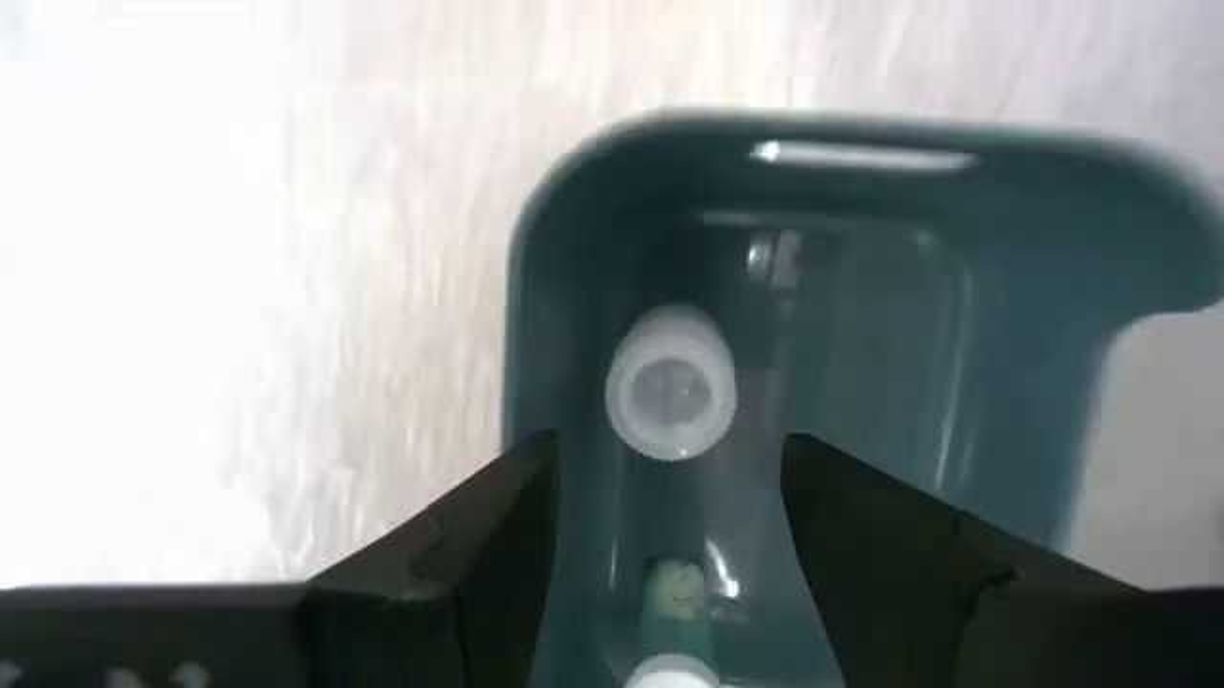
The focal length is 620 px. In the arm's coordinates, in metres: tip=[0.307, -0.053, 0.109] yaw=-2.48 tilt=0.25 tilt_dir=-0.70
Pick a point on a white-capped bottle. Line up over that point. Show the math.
White-capped bottle: pixel (672, 385)
Spot straight below the gripper: (668, 406)
Error right in the image ≈ 0.000 m
Error up in the image ≈ 0.005 m
Image right, in the arm's axes = (cos(yaw), sin(yaw)) = (cos(-2.48), sin(-2.48)) = (-0.789, -0.614)
Image up, in the arm's axes = (-sin(yaw), cos(yaw)) = (0.614, -0.789)
Move = error right × image right + error up × image up = 0.000 × (-0.789, -0.614) + 0.005 × (0.614, -0.789) = (0.003, -0.004) m
Target = tip + move = (0.307, -0.053) + (0.003, -0.004) = (0.310, -0.057) m
Length of the move = √(0.003² + (-0.004)²) = 0.005 m
Lined up already (within 0.02 m)? 0.005 < 0.02, so yes
